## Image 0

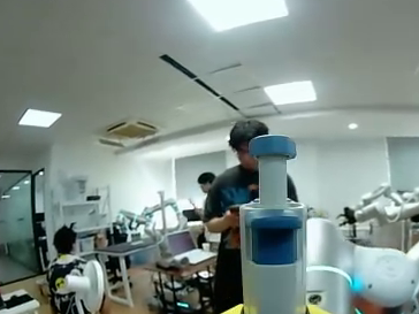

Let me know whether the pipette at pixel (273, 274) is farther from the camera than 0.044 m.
Yes
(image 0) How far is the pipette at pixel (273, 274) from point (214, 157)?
About 5.96 m.
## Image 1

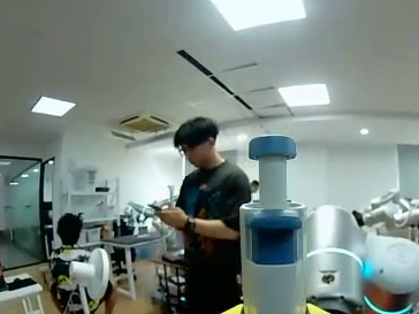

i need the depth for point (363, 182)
The depth is 4.27 m.
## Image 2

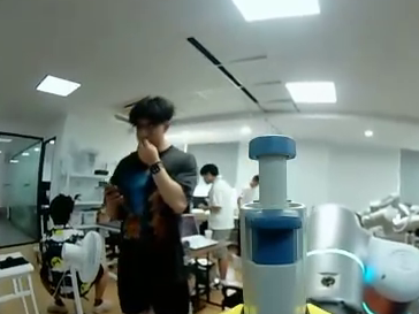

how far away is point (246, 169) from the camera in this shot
It's about 5.64 m away.
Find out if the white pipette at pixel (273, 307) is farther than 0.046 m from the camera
Yes
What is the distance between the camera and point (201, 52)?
Close to 2.37 m.
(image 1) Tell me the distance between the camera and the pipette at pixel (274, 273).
About 0.08 m.
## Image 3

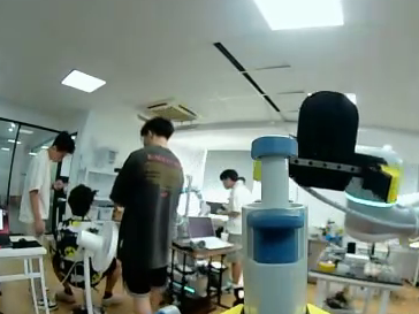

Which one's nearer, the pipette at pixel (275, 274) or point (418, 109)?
Going with the pipette at pixel (275, 274).
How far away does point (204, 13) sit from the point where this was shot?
It's 1.83 m away.
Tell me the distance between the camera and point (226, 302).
That's 2.40 m.
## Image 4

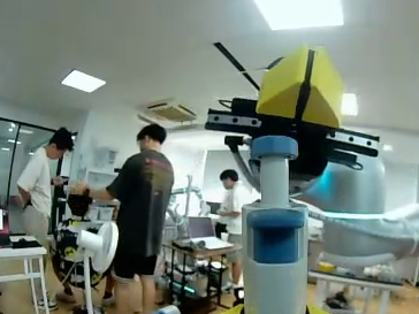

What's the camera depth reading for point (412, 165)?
Maybe 3.80 m.
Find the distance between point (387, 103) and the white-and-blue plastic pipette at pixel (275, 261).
Looks like 3.22 m.
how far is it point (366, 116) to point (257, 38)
Looks like 2.04 m.
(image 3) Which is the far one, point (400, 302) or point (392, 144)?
point (392, 144)
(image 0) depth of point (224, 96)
I'd estimate 3.23 m.
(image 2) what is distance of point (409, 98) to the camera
Roughly 2.29 m.
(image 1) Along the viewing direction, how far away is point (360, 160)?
Point (360, 160) sits about 4.39 m away.
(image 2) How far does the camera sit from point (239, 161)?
Approximately 5.77 m.
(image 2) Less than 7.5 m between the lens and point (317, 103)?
Yes
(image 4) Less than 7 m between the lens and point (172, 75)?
Yes
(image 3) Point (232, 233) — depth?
It's 2.90 m away.
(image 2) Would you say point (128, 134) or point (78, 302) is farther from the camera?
That would be point (128, 134).
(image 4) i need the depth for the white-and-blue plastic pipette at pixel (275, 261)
About 0.08 m from the camera.
